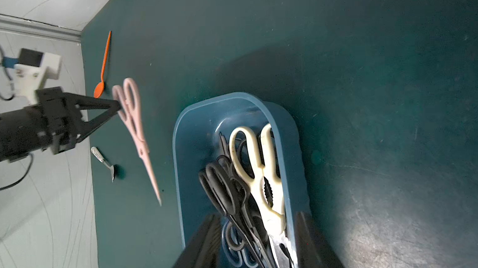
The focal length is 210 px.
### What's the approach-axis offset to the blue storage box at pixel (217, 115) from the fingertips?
About 8 in

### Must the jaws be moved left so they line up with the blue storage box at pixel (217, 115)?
Yes

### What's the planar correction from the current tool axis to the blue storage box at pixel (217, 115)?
Left 2 in, down 2 in

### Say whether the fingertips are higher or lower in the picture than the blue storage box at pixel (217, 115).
Lower

